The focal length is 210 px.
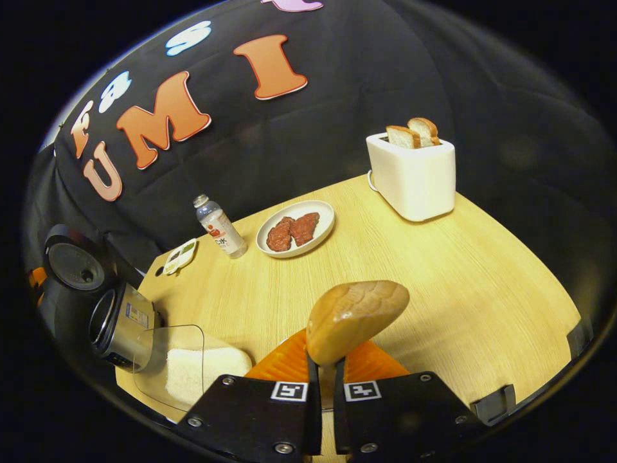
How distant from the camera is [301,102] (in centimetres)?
51.4

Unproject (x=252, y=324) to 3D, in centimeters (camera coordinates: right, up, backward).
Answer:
(-10.0, -18.2, -31.7)

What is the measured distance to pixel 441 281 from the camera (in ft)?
0.810

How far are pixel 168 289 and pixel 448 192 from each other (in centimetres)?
79.8

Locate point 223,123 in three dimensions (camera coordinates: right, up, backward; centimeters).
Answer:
(-27.5, 39.0, -53.3)

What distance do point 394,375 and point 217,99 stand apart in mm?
763

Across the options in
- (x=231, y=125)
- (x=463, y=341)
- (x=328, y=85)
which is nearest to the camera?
(x=463, y=341)

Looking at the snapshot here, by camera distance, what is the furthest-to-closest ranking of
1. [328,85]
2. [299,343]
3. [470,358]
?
[328,85], [470,358], [299,343]

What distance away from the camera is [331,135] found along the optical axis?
585 mm

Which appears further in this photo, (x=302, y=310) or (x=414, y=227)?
(x=414, y=227)

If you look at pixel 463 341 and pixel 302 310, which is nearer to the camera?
pixel 463 341

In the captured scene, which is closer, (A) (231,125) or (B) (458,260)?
(B) (458,260)

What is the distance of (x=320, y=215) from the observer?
1.692ft

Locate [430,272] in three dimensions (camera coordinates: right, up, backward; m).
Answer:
(0.185, -0.071, -0.267)

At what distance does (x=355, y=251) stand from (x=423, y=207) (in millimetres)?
158

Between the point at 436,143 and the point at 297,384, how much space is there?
40.4cm

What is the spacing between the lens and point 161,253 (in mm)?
827

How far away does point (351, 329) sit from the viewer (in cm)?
7.7

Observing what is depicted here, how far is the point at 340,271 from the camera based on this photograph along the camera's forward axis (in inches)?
13.68

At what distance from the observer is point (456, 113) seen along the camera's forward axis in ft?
1.498

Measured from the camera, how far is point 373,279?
0.306m

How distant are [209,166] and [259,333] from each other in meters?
0.604

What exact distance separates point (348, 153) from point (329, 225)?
34.6cm
